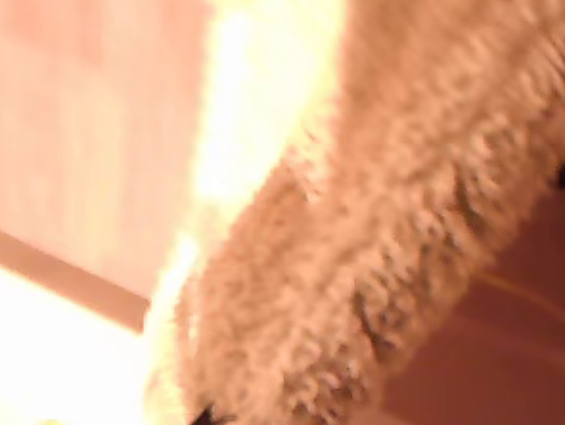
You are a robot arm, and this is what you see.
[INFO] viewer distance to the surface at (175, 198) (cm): 27.3
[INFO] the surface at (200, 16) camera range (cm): 24.3
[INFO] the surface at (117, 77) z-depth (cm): 26.7
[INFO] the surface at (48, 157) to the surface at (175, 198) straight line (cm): 5.5
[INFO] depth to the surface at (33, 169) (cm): 30.5
